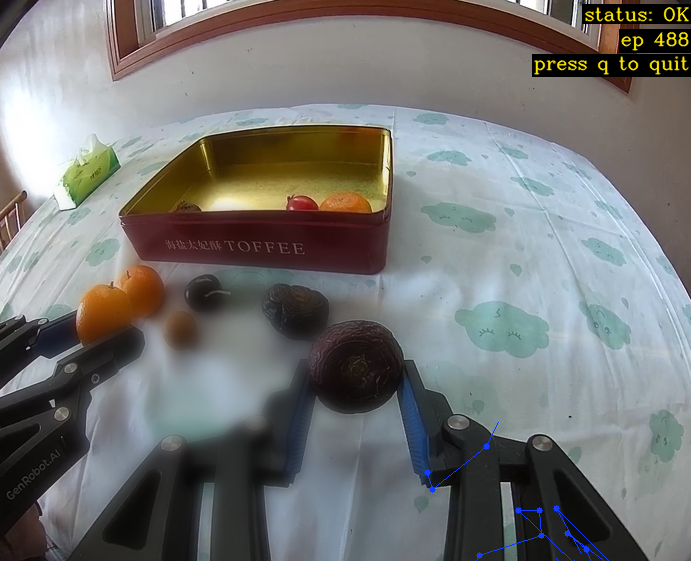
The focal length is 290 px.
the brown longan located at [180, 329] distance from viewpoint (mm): 153
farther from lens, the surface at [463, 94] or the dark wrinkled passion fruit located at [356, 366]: surface at [463, 94]
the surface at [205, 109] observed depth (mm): 662
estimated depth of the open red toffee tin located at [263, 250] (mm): 199
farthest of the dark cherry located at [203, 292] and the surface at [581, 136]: surface at [581, 136]
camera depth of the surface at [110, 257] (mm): 233
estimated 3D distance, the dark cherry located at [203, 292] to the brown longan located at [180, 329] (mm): 31
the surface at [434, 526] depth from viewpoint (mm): 95
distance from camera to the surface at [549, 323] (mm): 171
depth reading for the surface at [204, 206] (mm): 277
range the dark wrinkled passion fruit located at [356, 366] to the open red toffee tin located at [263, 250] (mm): 127
